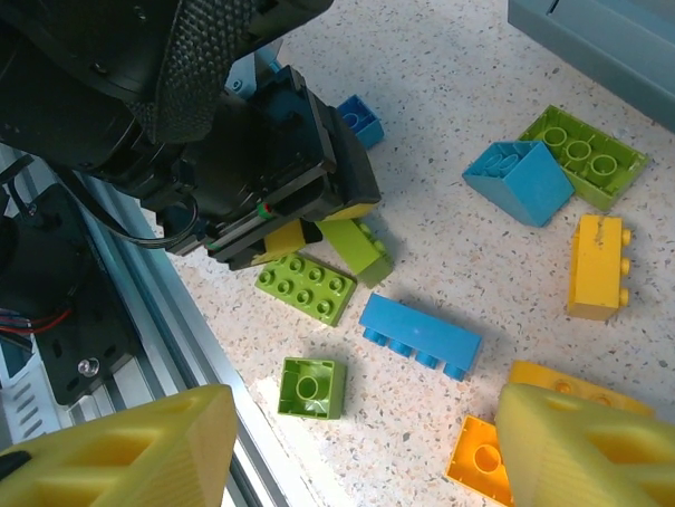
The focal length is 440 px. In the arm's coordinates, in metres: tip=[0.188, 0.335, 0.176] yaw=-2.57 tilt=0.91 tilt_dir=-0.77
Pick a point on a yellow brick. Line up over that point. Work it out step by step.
Yellow brick: at (597, 267)
Where the gripper would land: (449, 425)
Error right in the picture ~ 0.082 m
Error up in the picture ~ 0.071 m
Picture right, in the arm's axes = (cos(yaw), sin(yaw)) = (cos(-2.57), sin(-2.57)) = (-0.841, -0.541)
Picture up, in the arm's axes = (-sin(yaw), cos(yaw)) = (0.541, -0.841)
Move = error right * picture right + error up * picture up = 0.082 * (-0.841, -0.541) + 0.071 * (0.541, -0.841) = (-0.031, -0.104) m
Target = tip + move = (0.188, 0.335) + (-0.031, -0.104) = (0.157, 0.231) m
Distance to move = sqrt((-0.031)**2 + (-0.104)**2) = 0.109 m
Lined up to begin with (within 0.02 m)? 0.109 >= 0.02, so no
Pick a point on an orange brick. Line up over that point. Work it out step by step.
Orange brick: at (480, 459)
Where the gripper would land: (449, 425)
Error right in the picture ~ 0.016 m
Error up in the picture ~ -0.016 m
Picture right, in the arm's axes = (cos(yaw), sin(yaw)) = (cos(-2.57), sin(-2.57)) = (-0.841, -0.541)
Picture up, in the arm's axes = (-sin(yaw), cos(yaw)) = (0.541, -0.841)
Move = error right * picture right + error up * picture up = 0.016 * (-0.841, -0.541) + (-0.016) * (0.541, -0.841) = (-0.022, 0.005) m
Target = tip + move = (0.188, 0.335) + (-0.022, 0.005) = (0.166, 0.340) m
Distance to move = sqrt((-0.022)**2 + 0.005**2) = 0.023 m
Lined up to begin with (within 0.02 m)? 0.023 >= 0.02, so no
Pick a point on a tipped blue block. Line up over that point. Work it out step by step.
Tipped blue block: at (519, 181)
Where the gripper would land: (449, 425)
Error right in the picture ~ 0.053 m
Error up in the picture ~ 0.123 m
Picture right, in the arm's axes = (cos(yaw), sin(yaw)) = (cos(-2.57), sin(-2.57)) = (-0.841, -0.541)
Picture up, in the arm's axes = (-sin(yaw), cos(yaw)) = (0.541, -0.841)
Move = error right * picture right + error up * picture up = 0.053 * (-0.841, -0.541) + 0.123 * (0.541, -0.841) = (0.022, -0.132) m
Target = tip + move = (0.188, 0.335) + (0.022, -0.132) = (0.210, 0.203) m
Distance to move = sqrt(0.022**2 + (-0.132)**2) = 0.134 m
Lined up to begin with (within 0.02 m)? 0.134 >= 0.02, so no
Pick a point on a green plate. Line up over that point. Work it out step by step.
Green plate: at (301, 287)
Where the gripper would land: (449, 425)
Error right in the picture ~ -0.085 m
Error up in the picture ~ 0.083 m
Picture right, in the arm's axes = (cos(yaw), sin(yaw)) = (cos(-2.57), sin(-2.57)) = (-0.841, -0.541)
Picture up, in the arm's axes = (-sin(yaw), cos(yaw)) = (0.541, -0.841)
Move = error right * picture right + error up * picture up = -0.085 * (-0.841, -0.541) + 0.083 * (0.541, -0.841) = (0.116, -0.024) m
Target = tip + move = (0.188, 0.335) + (0.116, -0.024) = (0.304, 0.311) m
Distance to move = sqrt(0.116**2 + (-0.024)**2) = 0.118 m
Lined up to begin with (within 0.02 m)? 0.118 >= 0.02, so no
